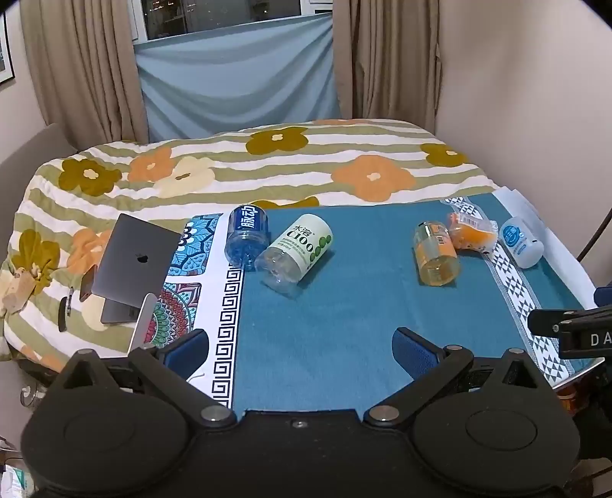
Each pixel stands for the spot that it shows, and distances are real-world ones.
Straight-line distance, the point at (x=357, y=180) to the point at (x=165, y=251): 64.3 centimetres.
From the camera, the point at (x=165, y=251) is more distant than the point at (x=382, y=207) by 20.8 centimetres.
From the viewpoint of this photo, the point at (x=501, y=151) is 89.4 centimetres away.
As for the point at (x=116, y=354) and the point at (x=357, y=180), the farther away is the point at (x=357, y=180).
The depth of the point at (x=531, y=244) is 34.5 centimetres.
